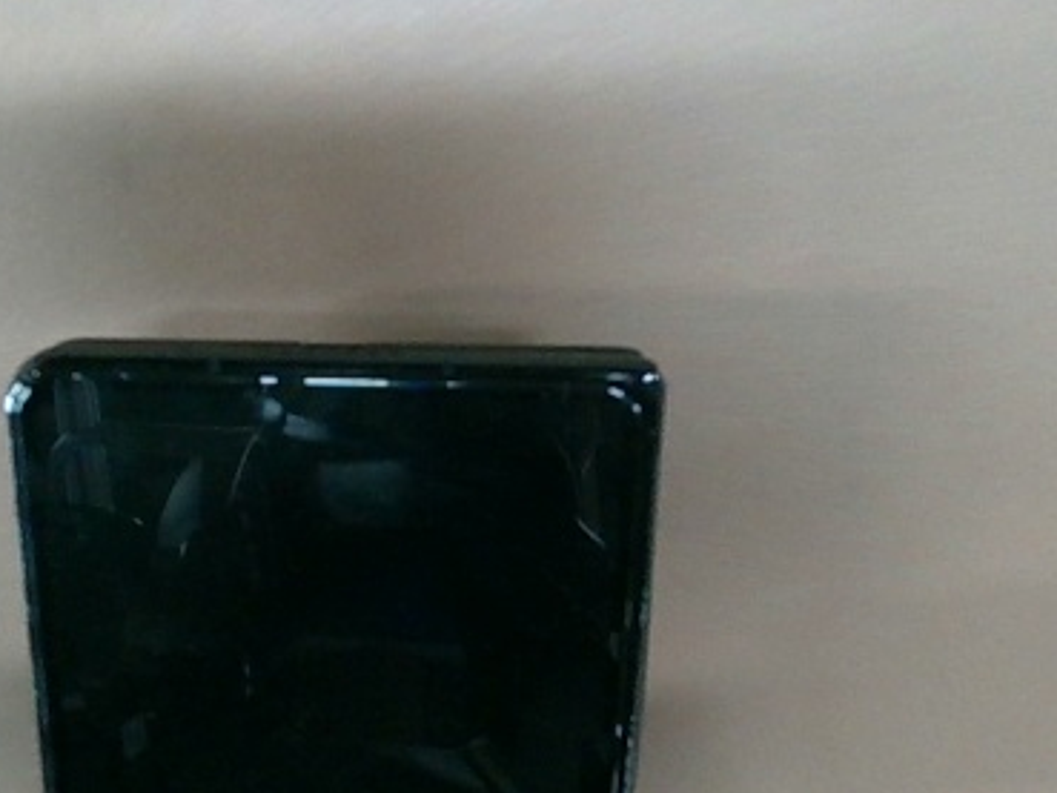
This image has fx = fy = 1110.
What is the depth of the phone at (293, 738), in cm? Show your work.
True size ≈ 6.9 cm
Edge pixels: (44, 738), (634, 738)
Apparent size = 634 − 44 = 590 px
Depth = focal length × true size / apparent size = 1110 × 6.9 / 590 = 13.0 cm
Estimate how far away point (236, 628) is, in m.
0.125
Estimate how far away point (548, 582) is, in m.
0.123
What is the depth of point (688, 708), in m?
0.181
